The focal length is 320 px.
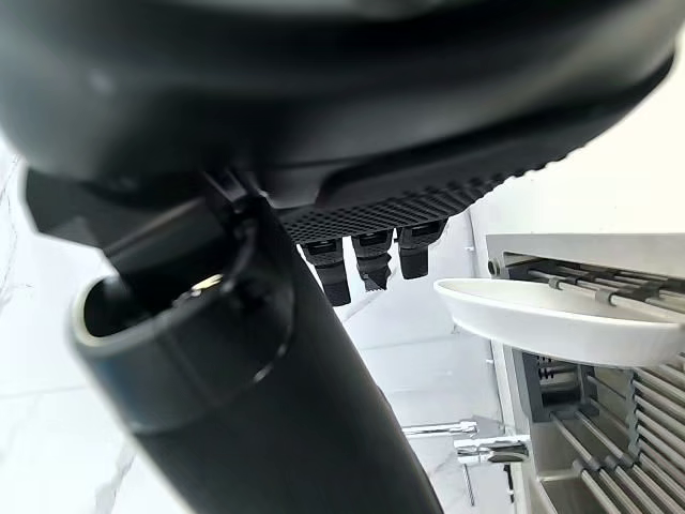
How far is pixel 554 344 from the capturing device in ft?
0.612

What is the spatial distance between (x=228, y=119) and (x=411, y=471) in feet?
0.276

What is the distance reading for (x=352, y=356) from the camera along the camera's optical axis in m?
0.073

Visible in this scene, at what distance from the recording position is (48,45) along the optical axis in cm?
3.9

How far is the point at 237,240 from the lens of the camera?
0.200 ft

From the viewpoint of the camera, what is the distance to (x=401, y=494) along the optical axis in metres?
0.074

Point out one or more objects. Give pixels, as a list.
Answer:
- white plate (562,318)

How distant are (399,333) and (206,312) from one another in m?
0.608

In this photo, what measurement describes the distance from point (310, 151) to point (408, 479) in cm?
7.6

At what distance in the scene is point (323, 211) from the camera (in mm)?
82

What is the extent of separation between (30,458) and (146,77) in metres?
0.924

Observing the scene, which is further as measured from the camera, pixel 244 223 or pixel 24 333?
pixel 24 333

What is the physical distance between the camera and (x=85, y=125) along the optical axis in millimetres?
48

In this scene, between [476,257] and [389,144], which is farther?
[476,257]

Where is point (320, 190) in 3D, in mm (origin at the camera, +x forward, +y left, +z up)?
(72, 5, 17)

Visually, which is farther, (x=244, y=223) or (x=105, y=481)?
(x=105, y=481)

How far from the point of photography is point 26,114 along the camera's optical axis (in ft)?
0.149

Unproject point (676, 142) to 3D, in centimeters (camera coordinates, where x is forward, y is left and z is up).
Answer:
(18.8, -19.8, 7.4)
